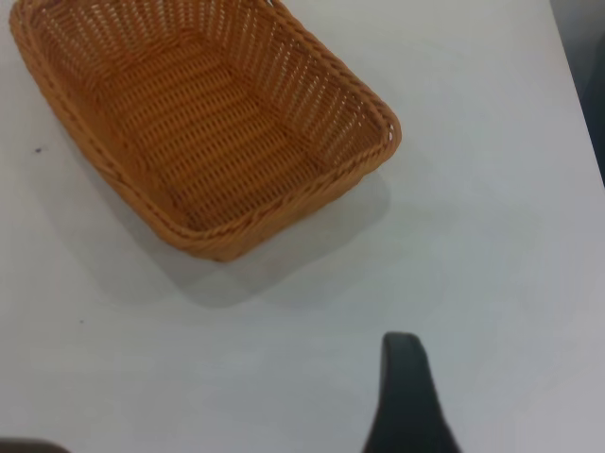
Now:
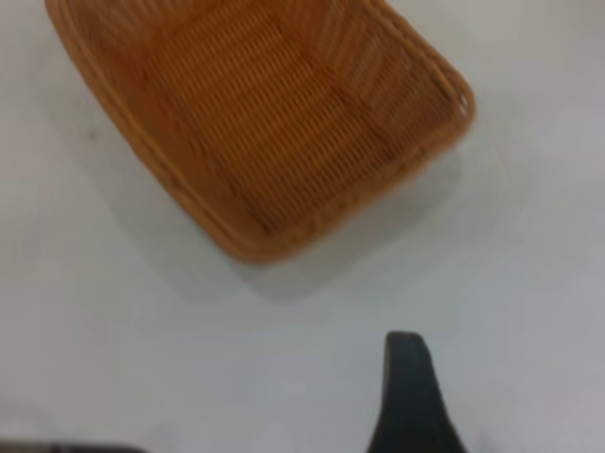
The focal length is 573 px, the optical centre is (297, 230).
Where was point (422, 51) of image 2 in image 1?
[355, 85]
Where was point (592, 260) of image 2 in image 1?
[505, 282]
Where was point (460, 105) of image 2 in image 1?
[388, 131]
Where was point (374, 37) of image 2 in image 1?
[314, 75]
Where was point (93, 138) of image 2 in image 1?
[40, 152]
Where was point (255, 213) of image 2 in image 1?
[196, 226]
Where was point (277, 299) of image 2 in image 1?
[212, 307]
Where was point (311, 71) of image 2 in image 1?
[256, 108]
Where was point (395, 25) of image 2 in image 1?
[332, 64]
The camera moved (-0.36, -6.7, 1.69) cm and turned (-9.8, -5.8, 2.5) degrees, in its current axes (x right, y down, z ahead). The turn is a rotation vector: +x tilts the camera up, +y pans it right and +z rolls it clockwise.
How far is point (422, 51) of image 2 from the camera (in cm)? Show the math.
Same point in image 1: (355, 85)
Lens distortion: small
Without the rotation = (355, 85) rotated by (9.8, 5.8, -2.5) degrees = (411, -32)
Disparity in y = -32 − 51 = -83 px
Pixels from centre = -32 − 230 = -262 px
Depth = (focal length × move down − pixels from centre × move ahead) / disparity = (573 × (-6.7) − (-262) × 1.69) / (-83) = (-3839.1 − (-442.78)) / (-83) = -3396.32 / (-83) = 40.9 cm
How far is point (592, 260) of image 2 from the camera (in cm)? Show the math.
Same point in image 1: (505, 282)
Lens distortion: small
Without the rotation = (505, 282) rotated by (9.8, 5.8, -2.5) degrees = (574, 173)
Disparity in y = 173 − 260 = -87 px
Pixels from centre = 173 − 230 = -57 px
Depth = (focal length × move down − pixels from centre × move ahead) / disparity = (573 × (-6.7) − (-57) × 1.69) / (-87) = (-3839.1 − (-96.33)) / (-87) = -3742.77 / (-87) = 43.0 cm
